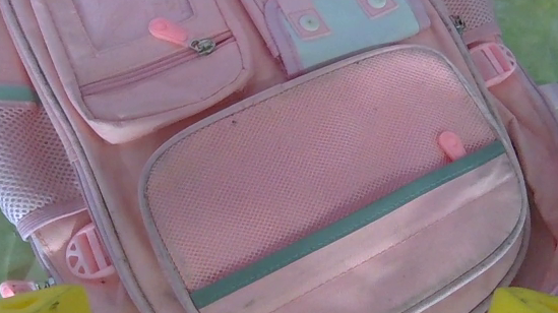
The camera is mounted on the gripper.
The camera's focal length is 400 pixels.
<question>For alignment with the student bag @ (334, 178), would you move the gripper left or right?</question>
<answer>Right, as far as I can tell.</answer>
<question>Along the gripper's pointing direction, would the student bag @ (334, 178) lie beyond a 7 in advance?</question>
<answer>No.</answer>
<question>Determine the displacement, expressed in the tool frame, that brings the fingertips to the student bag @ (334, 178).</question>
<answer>Move the gripper 1.0 in to the right, 2.1 in down and 5.1 in forward.</answer>
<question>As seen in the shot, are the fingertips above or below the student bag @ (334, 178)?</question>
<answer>The fingertips appear below the student bag @ (334, 178) in the shot.</answer>
